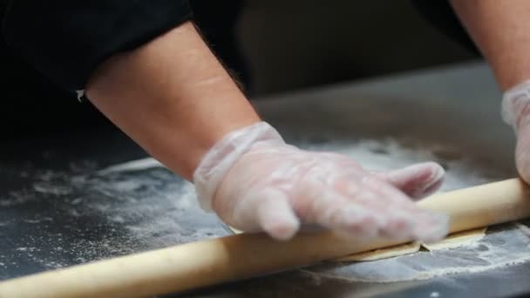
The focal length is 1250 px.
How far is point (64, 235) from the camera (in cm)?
100.3
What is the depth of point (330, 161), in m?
0.877
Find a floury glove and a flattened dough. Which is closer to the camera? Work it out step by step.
Floury glove: pixel (312, 190), depth ~ 84.3 cm
Flattened dough: pixel (411, 246), depth ~ 93.9 cm
Depths: 84.3 < 93.9
Closer: floury glove
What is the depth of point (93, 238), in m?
0.994
